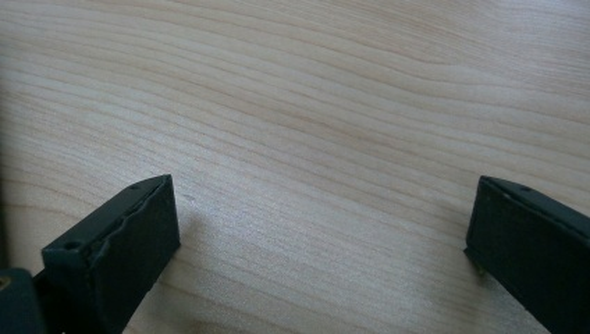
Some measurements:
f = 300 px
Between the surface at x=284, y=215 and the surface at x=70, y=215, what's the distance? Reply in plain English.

The real-world distance between the surface at x=284, y=215 and the surface at x=70, y=215 is approximately 7.3 cm.

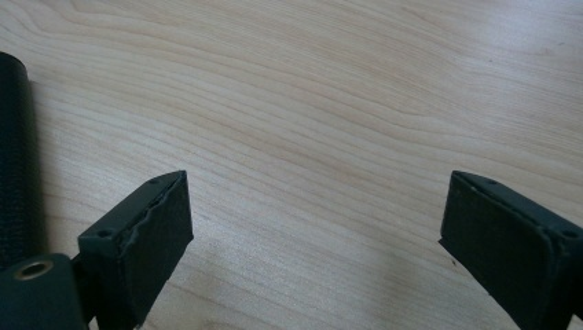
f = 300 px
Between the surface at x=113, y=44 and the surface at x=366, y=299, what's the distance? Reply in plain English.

The real-world distance between the surface at x=113, y=44 and the surface at x=366, y=299 is approximately 19.1 cm.

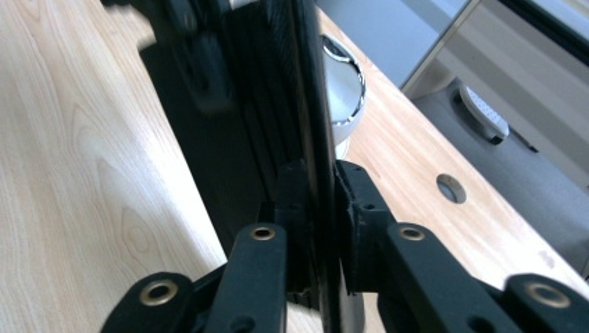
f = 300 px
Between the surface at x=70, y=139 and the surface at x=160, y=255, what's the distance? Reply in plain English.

The real-world distance between the surface at x=70, y=139 and the surface at x=160, y=255 is approximately 14.1 cm.

